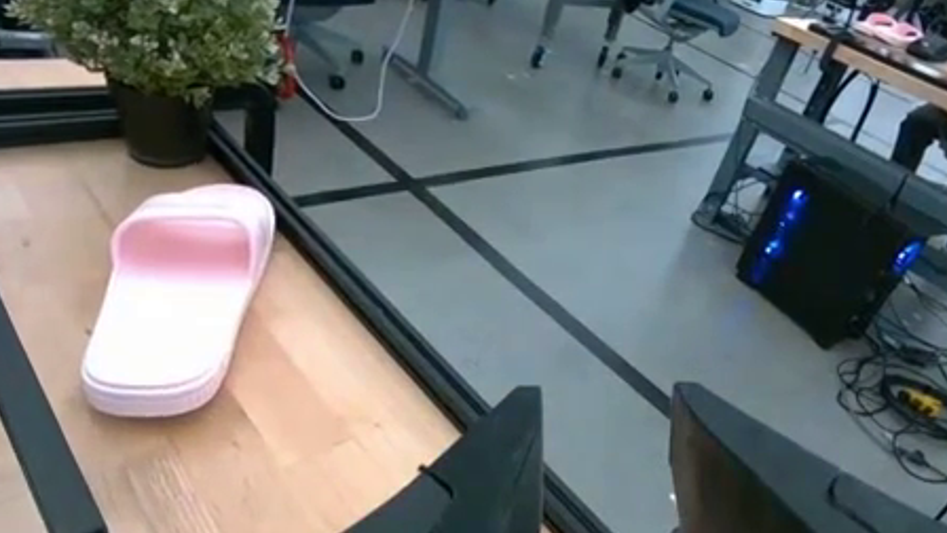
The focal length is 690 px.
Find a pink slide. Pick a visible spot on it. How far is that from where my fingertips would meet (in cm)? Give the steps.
Where the fingertips would meet: pixel (603, 412), depth ≈ 10.9 cm
Pink slide: pixel (193, 237), depth ≈ 48.1 cm
Ahead = object depth − fingertip depth = 48.1 − 10.9 = 37.2 cm
Right of the fingertips ≈ -25.3 cm
Down from the fingertips ≈ -5.9 cm
Straight-line distance = √(ahead² + right² + down²) = √(37.2² + (-25.3)² + (-5.9)²) = 45.4 cm
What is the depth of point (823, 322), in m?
2.37
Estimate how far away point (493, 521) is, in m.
0.06
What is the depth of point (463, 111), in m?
3.05
